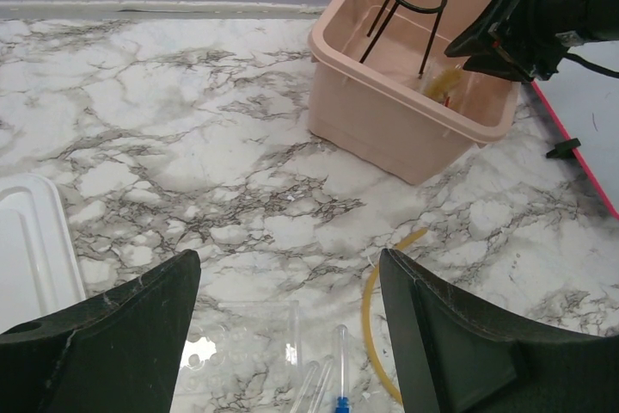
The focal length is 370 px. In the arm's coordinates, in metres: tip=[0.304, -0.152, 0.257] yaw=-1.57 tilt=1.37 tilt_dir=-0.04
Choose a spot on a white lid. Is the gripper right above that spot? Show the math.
White lid: pixel (10, 277)
Going straight down, the gripper lands at: (250, 348)
Offset right in the picture ≈ -0.216 m
Offset up in the picture ≈ 0.051 m
Picture right, in the arm's axes = (cos(yaw), sin(yaw)) = (cos(-1.57), sin(-1.57)) = (0.001, -1.000)
Picture up, in the arm's axes = (-sin(yaw), cos(yaw)) = (1.000, 0.001)
Move = offset right × picture right + offset up × picture up = -0.216 × (0.001, -1.000) + 0.051 × (1.000, 0.001) = (0.051, 0.216) m
Target = tip + move = (0.304, -0.152) + (0.051, 0.216) = (0.355, 0.064) m
Distance to move = √(0.051² + 0.216²) = 0.222 m
Lined up (within 0.02 m)? 0.222 ≥ 0.02, so no
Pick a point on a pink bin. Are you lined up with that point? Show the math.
Pink bin: pixel (373, 115)
Going straight down, the gripper lands at: (250, 348)
Offset right in the picture ≈ 0.108 m
Offset up in the picture ≈ 0.222 m
Picture right, in the arm's axes = (cos(yaw), sin(yaw)) = (cos(-1.57), sin(-1.57)) = (0.001, -1.000)
Picture up, in the arm's axes = (-sin(yaw), cos(yaw)) = (1.000, 0.001)
Move = offset right × picture right + offset up × picture up = 0.108 × (0.001, -1.000) + 0.222 × (1.000, 0.001) = (0.222, -0.108) m
Target = tip + move = (0.304, -0.152) + (0.222, -0.108) = (0.526, -0.260) m
Distance to move = √(0.222² + (-0.108)²) = 0.247 m
Lined up (within 0.02 m)? 0.247 ≥ 0.02, so no
